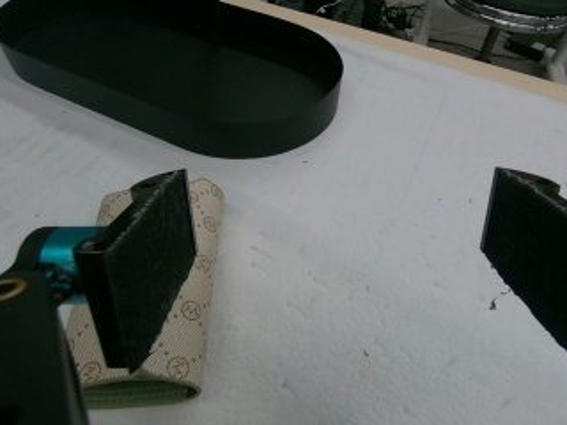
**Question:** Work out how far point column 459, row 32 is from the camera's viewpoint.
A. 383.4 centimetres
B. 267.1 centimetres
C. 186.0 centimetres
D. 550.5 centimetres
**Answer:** C

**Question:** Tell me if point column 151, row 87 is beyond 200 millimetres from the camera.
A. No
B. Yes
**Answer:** B

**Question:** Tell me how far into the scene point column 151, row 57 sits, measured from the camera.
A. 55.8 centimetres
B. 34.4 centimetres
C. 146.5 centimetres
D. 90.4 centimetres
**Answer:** B

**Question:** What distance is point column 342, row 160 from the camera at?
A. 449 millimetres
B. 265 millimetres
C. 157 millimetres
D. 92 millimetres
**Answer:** B

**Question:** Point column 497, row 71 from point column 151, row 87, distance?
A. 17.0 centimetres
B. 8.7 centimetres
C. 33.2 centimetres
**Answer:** C

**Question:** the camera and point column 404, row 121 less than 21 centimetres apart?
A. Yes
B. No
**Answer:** B

